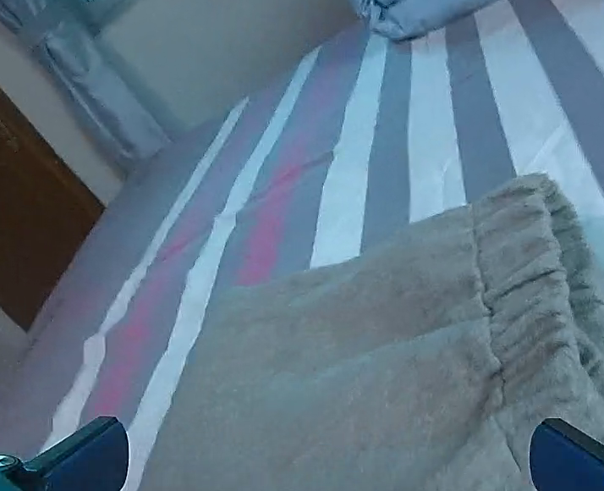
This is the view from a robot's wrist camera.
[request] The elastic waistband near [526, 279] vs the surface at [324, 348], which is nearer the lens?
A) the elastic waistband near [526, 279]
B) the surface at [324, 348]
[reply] A
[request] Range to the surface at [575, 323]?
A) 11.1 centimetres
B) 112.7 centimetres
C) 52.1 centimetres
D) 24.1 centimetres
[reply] D
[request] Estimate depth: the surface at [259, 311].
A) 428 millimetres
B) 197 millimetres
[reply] A
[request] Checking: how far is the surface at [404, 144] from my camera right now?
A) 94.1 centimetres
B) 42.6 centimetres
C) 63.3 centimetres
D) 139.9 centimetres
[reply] C
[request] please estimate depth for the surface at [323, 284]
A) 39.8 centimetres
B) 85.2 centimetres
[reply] A
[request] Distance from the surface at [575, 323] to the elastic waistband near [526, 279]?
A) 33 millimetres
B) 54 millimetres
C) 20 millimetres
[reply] A
